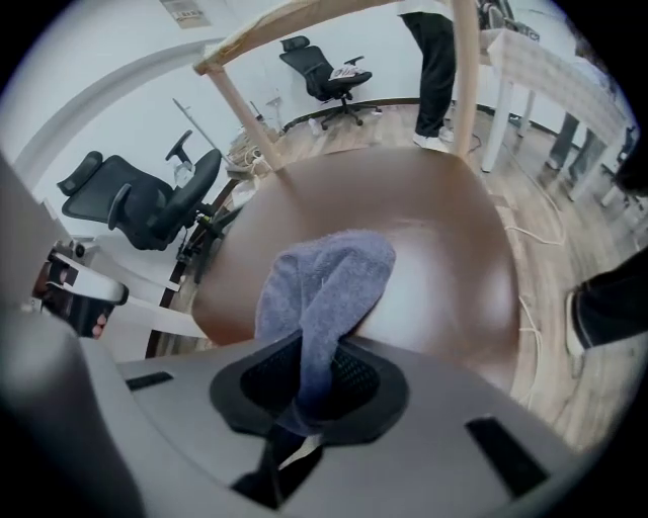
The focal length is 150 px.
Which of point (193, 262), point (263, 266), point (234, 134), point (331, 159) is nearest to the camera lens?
point (263, 266)

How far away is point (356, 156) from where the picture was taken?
217 mm

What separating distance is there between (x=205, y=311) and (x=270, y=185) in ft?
0.788

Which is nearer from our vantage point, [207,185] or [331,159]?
[331,159]

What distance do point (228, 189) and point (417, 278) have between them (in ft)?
5.460

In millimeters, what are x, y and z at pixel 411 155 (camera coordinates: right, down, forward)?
(140, -155, 180)

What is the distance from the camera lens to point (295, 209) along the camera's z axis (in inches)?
7.98

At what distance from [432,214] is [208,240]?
1065 millimetres

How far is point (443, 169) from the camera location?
0.150 metres

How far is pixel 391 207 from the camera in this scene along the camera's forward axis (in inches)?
5.96

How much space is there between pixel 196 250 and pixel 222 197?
0.558 meters

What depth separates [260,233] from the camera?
207mm

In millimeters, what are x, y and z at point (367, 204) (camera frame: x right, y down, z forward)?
(57, -63, 164)

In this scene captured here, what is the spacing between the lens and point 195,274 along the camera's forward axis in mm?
796

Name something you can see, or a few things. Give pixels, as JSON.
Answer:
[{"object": "cloth", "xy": [325, 283]}]

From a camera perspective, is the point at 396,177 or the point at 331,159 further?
the point at 331,159

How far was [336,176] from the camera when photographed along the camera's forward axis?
20.7 cm

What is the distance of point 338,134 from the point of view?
1.187 meters
